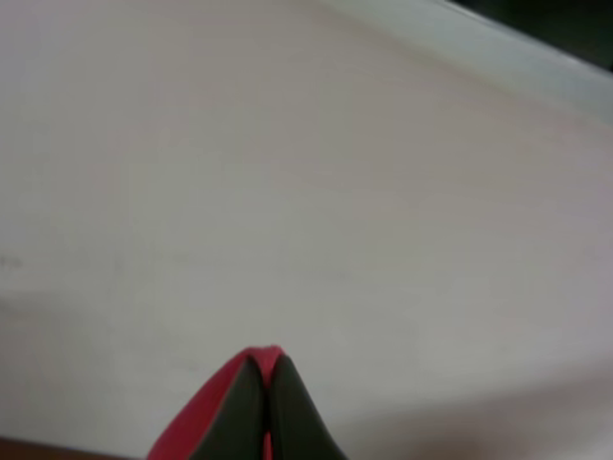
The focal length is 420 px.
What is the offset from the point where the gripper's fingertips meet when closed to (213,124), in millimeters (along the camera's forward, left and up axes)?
(122, 40, 90)

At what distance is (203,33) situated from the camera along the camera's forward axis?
196 mm

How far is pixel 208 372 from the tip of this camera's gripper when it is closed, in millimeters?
228

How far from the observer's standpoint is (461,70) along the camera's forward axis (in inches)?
8.74

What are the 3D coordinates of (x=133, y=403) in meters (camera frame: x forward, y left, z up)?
(0.308, 0.134, -0.134)

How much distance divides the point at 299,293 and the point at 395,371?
0.11 meters

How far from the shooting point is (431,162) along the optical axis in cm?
24.4

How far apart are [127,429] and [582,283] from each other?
0.36m

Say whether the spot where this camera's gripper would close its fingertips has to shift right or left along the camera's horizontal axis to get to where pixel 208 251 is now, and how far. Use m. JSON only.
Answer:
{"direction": "left", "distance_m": 0.052}

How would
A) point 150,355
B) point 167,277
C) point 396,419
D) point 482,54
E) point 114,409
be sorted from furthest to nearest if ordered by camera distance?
1. point 396,419
2. point 114,409
3. point 150,355
4. point 167,277
5. point 482,54

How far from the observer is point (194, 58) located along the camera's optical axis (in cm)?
20.0

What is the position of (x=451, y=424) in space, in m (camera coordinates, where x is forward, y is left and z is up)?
(0.364, -0.123, -0.167)

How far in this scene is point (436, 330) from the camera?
0.31 meters

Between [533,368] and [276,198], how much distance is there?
0.834 feet

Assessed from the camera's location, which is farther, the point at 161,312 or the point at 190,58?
the point at 161,312

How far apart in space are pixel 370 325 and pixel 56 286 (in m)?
0.21

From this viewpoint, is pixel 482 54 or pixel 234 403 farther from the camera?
pixel 482 54

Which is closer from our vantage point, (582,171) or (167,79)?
(167,79)

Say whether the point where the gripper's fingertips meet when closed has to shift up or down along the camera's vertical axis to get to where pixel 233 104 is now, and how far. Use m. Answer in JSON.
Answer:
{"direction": "up", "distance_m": 0.099}

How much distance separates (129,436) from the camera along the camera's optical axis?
0.33 metres

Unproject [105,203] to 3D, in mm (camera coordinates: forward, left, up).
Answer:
(229, 116, 15)

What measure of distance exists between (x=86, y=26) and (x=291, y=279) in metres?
0.18

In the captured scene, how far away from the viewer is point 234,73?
0.676ft

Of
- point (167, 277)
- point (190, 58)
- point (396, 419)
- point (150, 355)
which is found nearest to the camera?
point (190, 58)

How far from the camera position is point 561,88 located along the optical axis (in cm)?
23.6

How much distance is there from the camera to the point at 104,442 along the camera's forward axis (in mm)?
326

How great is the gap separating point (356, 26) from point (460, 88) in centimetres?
6.5
